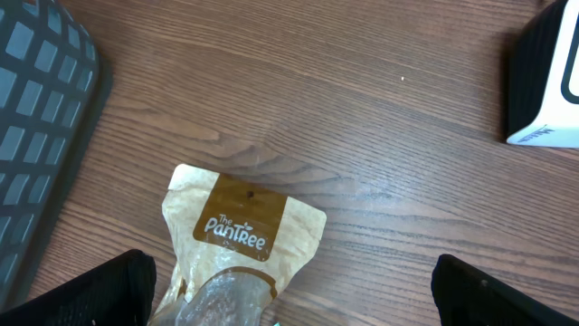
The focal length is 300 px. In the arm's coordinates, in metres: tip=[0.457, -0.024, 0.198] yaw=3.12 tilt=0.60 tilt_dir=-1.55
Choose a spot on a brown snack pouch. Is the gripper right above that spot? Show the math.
Brown snack pouch: pixel (246, 231)
Where the gripper would land: (294, 228)
Error right in the picture ≈ -0.041 m
Error up in the picture ≈ -0.002 m
Picture right, in the arm's axes = (cos(yaw), sin(yaw)) = (cos(3.12), sin(3.12)) = (-1.000, 0.022)
Picture up, in the arm's axes = (-sin(yaw), cos(yaw)) = (-0.022, -1.000)
Move = error right × picture right + error up × picture up = -0.041 × (-1.000, 0.022) + (-0.002) × (-0.022, -1.000) = (0.041, 0.001) m
New position = tip + move = (0.457, -0.024) + (0.041, 0.001) = (0.498, -0.023) m
Distance to move = √(0.041² + 0.001²) = 0.041 m
Lined up (within 0.02 m)? 0.041 ≥ 0.02, so no
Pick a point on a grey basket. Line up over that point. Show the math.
Grey basket: pixel (49, 55)
Where the gripper would land: (294, 228)
Error right in the picture ≈ -0.189 m
Error up in the picture ≈ 0.132 m
Picture right, in the arm's axes = (cos(yaw), sin(yaw)) = (cos(3.12), sin(3.12)) = (-1.000, 0.022)
Picture up, in the arm's axes = (-sin(yaw), cos(yaw)) = (-0.022, -1.000)
Move = error right × picture right + error up × picture up = -0.189 × (-1.000, 0.022) + 0.132 × (-0.022, -1.000) = (0.186, -0.136) m
New position = tip + move = (0.457, -0.024) + (0.186, -0.136) = (0.643, -0.160) m
Distance to move = √(0.186² + (-0.136)²) = 0.230 m
Lined up before the move (within 0.02 m)? 0.230 ≥ 0.02, so no
